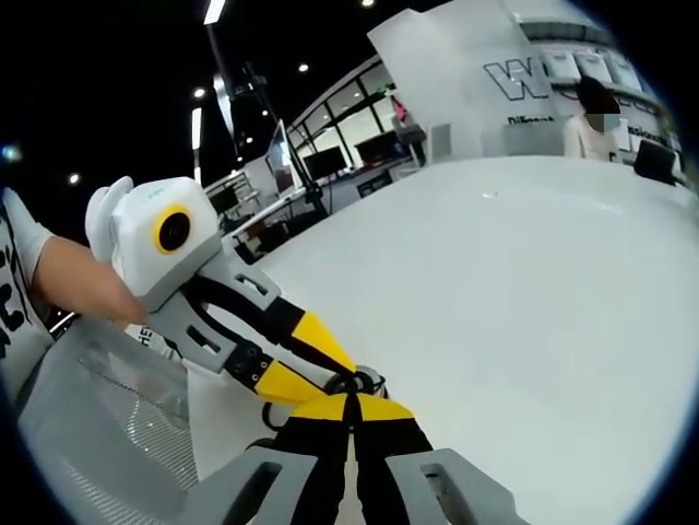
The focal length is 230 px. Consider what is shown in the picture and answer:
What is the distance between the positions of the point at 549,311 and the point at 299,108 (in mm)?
3841

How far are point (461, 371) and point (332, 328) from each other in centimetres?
12.8

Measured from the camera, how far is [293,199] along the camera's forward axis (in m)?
0.61

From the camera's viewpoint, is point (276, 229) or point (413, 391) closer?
point (413, 391)

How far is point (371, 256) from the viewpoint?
329mm

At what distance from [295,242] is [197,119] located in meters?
2.29

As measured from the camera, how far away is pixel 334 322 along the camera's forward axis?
22.8 centimetres

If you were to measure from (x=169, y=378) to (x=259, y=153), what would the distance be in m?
4.28

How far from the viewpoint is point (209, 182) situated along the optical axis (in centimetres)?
324.8

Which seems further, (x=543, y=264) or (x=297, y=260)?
(x=297, y=260)

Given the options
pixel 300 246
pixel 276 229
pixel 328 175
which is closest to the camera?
pixel 300 246

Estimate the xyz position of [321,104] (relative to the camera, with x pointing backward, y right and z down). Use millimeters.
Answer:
(-2767, -458, -2658)

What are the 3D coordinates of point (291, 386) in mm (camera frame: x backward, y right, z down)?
(-112, -33, 58)

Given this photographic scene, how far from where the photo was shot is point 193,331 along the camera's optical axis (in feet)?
0.37

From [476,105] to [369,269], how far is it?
1.92 metres

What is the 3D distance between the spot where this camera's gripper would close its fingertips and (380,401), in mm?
37

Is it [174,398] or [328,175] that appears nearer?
[174,398]

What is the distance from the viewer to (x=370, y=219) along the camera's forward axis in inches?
19.64

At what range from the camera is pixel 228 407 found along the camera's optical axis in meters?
0.17

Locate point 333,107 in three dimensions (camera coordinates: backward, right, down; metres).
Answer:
(-2.723, -0.266, -2.527)

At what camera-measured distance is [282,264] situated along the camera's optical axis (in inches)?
18.26

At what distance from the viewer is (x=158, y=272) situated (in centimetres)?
8.8

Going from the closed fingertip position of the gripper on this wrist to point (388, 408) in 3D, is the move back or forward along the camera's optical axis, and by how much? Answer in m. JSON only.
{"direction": "back", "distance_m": 0.041}

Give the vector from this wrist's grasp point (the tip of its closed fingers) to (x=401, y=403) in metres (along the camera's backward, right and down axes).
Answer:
(-0.002, 0.027, 0.016)

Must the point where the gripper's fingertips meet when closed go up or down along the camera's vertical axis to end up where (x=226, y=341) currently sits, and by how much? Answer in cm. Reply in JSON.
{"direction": "up", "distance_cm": 2.6}

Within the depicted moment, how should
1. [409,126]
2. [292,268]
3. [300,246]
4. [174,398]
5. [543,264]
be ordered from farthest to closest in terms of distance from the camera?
[409,126] > [300,246] > [292,268] > [174,398] > [543,264]

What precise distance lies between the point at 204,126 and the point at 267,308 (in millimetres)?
3334
